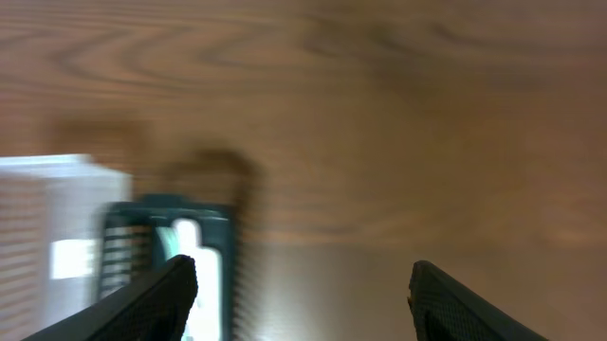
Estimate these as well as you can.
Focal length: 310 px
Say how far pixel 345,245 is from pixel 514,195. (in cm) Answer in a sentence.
In the real scene, pixel 345,245 and pixel 514,195 are separated by 21.4 cm, point to point.

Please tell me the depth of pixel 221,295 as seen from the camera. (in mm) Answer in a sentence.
In camera coordinates, pixel 221,295 has a depth of 360 mm.

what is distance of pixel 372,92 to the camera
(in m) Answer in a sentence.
The distance from the camera to pixel 372,92 is 0.391 m.

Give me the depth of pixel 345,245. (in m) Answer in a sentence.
Pixel 345,245 is at a depth of 0.371 m.

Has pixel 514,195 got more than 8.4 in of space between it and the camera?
yes

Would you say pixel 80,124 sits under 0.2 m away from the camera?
no

